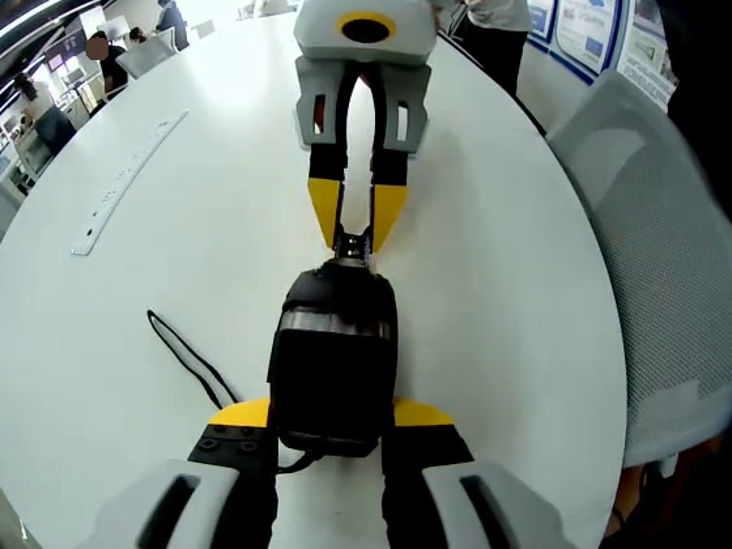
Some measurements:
range to the surface at column 510, row 421 (cm):
14.6
camera-nearest of the surface at column 333, row 319 and the surface at column 526, row 399:
surface at column 333, row 319
3D distance between the surface at column 333, row 319 and the surface at column 147, row 228 (cm):
24.9
front-most of the surface at column 226, row 59, the surface at column 147, row 228:
surface at column 147, row 228
